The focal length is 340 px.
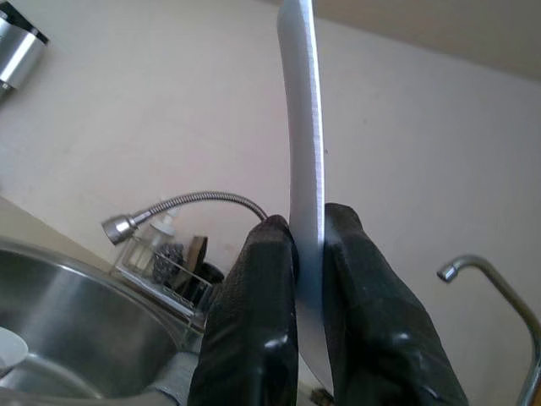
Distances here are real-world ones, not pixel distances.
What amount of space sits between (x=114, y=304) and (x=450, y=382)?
661mm

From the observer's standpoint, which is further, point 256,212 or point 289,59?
point 256,212

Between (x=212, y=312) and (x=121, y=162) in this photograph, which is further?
(x=121, y=162)

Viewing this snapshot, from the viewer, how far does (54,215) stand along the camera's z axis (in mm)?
825

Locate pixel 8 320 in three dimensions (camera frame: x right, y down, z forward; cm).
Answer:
(-43.2, 20.2, 56.2)

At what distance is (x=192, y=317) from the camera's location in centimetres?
64.0

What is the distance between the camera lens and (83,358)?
583mm

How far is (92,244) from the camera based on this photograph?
78.5 cm

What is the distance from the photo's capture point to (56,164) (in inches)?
33.87

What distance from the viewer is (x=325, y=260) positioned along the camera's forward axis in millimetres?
76

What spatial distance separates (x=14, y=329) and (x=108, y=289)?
0.488 feet

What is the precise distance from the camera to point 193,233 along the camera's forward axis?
2.445 feet

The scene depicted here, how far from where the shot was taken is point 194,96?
85.5cm

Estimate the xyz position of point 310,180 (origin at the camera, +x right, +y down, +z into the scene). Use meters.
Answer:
(0.009, -0.004, 0.078)

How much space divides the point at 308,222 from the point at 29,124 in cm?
105.9

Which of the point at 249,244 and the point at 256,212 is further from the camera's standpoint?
the point at 256,212

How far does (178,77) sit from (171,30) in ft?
0.481
